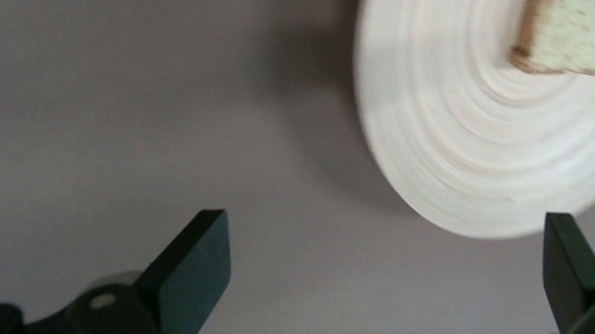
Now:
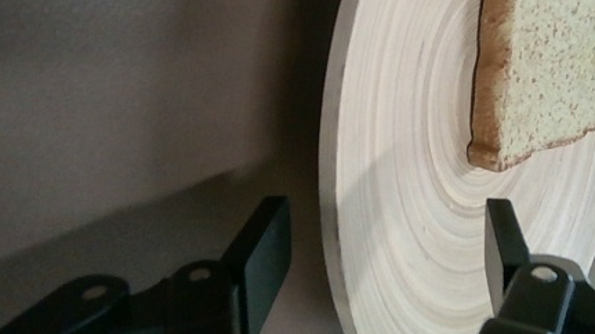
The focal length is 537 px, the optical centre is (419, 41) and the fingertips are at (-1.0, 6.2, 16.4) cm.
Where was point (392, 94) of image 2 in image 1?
out of view
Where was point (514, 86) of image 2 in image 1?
[556, 10]
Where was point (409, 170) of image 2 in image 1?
[446, 48]
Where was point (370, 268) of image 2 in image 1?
[393, 104]
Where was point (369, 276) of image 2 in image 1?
[391, 108]
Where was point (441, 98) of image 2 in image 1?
[490, 4]
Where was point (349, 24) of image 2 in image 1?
out of view
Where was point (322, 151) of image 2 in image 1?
[361, 9]
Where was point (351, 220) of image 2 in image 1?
[380, 66]
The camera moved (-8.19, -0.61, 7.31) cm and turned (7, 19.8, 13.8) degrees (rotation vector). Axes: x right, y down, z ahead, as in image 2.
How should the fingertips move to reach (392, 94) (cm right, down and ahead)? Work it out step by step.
In image 1: out of view, so can't triangulate
Depth ≈ 20.9 cm
Right of the camera = (x − centre x) × depth / focal length = (392 − 419) × 20.9 / 537 = -1.1 cm
Down from the camera = (y − centre y) × depth / focal length = (94 − 41) × 20.9 / 537 = 2.1 cm
From the fingertips = (right, down, depth) − fingertips = (-1.1, 2.1, 20.9) − (-1.0, 6.2, 16.4) = (-0.1, -4.1, 4.5) cm
Would closing now pinch that exact spot? no
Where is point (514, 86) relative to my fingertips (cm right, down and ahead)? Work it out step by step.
In image 1: (556, 10)
Lens distortion: small
With the camera's turn undone = (556, 10) rotated by (-7, -19.8, -13.8) degrees = (366, 67)
Disparity in x = 366 − 514 = -148 px
Pixels from centre = 366 − 419 = -53 px
Depth = (focal length × move right − pixels from centre × move ahead) / disparity = (537 × (-8.19) − (-53) × 7.31) / (-148) = (-4398.03 − (-387.43)) / (-148) = -4010.6 / (-148) = 27.1 cm
Right of the camera = (x − centre x) × depth / focal length = (514 − 419) × 27.1 / 537 = 4.8 cm
Down from the camera = (y − centre y) × depth / focal length = (86 − 41) × 27.1 / 537 = 2.3 cm
From the fingertips = (right, down, depth) − fingertips = (4.8, 2.3, 27.1) − (-1.0, 6.2, 16.4) = (5.8, -3.9, 10.7) cm
Would closing now pinch that exact spot? no
